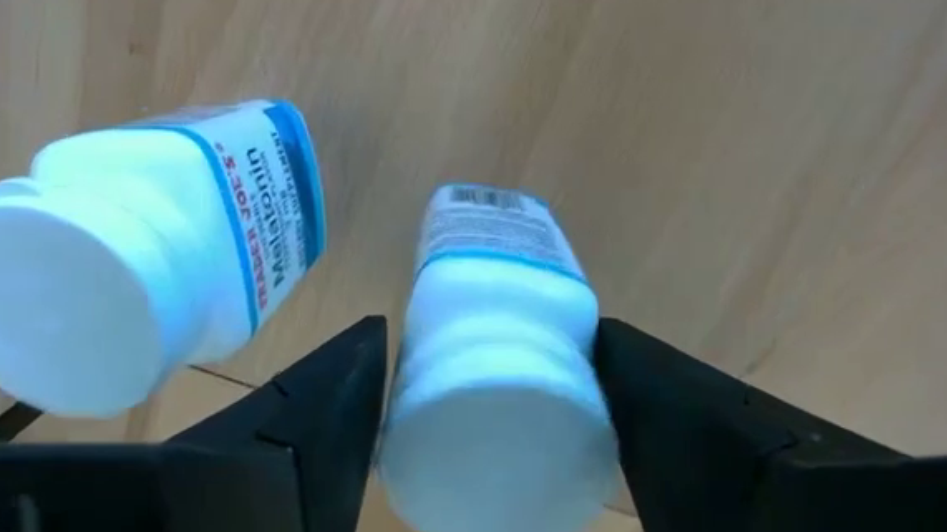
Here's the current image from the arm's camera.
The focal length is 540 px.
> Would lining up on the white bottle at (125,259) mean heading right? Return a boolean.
false
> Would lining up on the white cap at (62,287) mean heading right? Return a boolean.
false
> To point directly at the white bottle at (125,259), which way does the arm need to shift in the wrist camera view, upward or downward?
up
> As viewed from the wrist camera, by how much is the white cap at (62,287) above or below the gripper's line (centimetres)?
up 2.2 cm
